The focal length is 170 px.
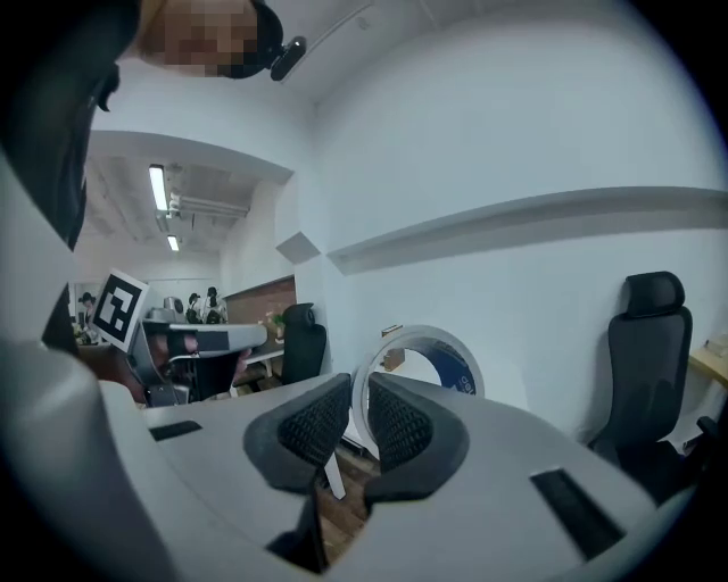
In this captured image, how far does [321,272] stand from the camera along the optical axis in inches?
43.47

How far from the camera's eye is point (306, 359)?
1.018 m

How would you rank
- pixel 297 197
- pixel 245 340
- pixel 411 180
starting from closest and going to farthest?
1. pixel 245 340
2. pixel 411 180
3. pixel 297 197

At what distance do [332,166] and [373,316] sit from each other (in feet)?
3.506

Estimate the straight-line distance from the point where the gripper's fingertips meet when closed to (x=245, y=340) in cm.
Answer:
11.6

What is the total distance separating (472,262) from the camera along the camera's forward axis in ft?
2.338

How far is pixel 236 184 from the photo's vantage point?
207.7cm

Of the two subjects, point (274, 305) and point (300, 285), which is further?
point (274, 305)

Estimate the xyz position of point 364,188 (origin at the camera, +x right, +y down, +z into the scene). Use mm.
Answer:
(7, -561, 889)

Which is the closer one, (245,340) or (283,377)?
(245,340)

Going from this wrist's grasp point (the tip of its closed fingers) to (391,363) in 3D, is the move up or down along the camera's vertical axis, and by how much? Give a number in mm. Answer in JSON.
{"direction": "down", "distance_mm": 348}

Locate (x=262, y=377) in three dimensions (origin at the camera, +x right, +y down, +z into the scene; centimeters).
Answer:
(-74.4, 66.5, 107.5)

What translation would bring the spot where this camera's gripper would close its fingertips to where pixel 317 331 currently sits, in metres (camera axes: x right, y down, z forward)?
(-0.270, 0.213, 0.904)

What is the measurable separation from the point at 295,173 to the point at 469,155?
107.3 cm

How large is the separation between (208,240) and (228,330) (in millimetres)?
5403

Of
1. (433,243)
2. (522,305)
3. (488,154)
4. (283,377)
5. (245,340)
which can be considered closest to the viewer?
(245,340)

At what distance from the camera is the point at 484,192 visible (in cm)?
53.9

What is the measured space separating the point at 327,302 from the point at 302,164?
99.2 centimetres

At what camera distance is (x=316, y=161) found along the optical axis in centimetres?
111.6

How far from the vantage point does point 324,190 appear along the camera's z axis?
3.590 ft

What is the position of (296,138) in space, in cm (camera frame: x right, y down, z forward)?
(-51.9, -116.0, 103.1)

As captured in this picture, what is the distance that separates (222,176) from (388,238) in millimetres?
2743

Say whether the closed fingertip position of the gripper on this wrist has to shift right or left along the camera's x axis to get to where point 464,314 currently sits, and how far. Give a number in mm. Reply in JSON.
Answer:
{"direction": "right", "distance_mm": 494}

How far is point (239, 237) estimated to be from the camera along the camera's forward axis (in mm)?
2721

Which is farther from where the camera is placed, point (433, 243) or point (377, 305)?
point (377, 305)

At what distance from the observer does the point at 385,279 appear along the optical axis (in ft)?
3.345

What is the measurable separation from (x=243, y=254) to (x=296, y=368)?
237.3cm
